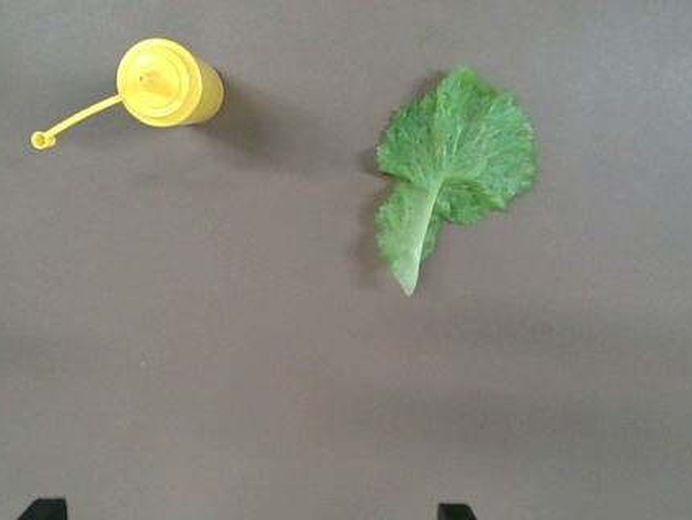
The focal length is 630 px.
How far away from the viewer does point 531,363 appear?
559 millimetres

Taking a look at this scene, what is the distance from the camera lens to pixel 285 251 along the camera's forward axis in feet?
1.71

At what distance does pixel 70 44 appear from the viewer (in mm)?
471

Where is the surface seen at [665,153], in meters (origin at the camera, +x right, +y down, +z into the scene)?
(0.256, -0.085, 0.528)

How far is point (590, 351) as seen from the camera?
56.1 cm

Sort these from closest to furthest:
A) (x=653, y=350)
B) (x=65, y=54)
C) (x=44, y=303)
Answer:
(x=65, y=54)
(x=44, y=303)
(x=653, y=350)

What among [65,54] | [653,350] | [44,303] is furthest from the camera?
[653,350]

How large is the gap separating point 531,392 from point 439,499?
0.13m

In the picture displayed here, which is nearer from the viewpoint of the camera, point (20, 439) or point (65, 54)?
point (65, 54)

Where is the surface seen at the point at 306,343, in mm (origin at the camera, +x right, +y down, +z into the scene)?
(-35, 72, 539)

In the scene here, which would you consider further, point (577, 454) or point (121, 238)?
point (577, 454)

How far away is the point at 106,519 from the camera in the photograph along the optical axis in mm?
561

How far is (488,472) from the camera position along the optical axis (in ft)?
1.90

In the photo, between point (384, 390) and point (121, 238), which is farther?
point (384, 390)

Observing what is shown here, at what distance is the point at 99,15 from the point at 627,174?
0.43 m

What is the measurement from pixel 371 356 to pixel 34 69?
1.169ft

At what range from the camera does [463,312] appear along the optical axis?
1.785 feet

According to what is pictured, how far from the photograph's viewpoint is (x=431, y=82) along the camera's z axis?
0.50 meters

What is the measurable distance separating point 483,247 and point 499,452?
192 millimetres

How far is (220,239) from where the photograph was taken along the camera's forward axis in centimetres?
51.3

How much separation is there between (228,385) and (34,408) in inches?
6.84

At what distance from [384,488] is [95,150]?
38.9cm

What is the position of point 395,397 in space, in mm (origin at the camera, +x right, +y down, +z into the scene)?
(43, 122, 556)
